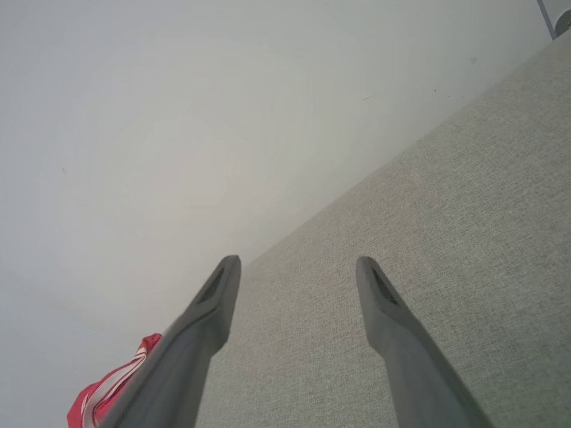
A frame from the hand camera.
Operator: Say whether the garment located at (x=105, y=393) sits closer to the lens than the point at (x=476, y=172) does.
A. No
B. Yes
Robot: A. No
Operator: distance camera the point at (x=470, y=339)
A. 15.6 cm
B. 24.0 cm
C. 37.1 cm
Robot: A. 15.6 cm
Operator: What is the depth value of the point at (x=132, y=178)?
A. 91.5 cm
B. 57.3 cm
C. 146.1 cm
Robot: B. 57.3 cm
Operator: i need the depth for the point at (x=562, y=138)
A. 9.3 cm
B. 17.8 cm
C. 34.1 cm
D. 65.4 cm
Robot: B. 17.8 cm
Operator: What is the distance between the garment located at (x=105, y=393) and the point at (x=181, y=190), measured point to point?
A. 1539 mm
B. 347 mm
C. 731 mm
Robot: B. 347 mm
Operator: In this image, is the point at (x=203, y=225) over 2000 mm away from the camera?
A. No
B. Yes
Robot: A. No
